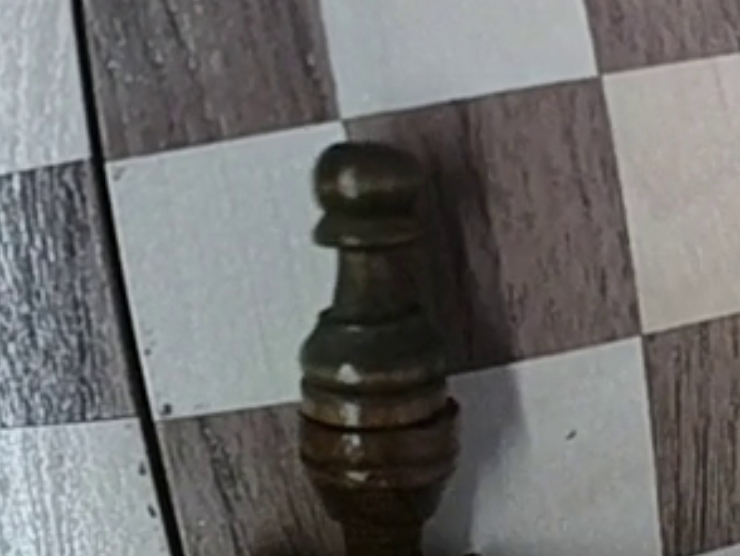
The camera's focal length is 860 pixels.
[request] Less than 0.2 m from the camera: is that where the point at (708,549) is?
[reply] Yes
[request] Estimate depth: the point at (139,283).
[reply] 0.10 m
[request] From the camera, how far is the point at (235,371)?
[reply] 0.10 m
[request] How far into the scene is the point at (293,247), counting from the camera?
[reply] 0.10 m
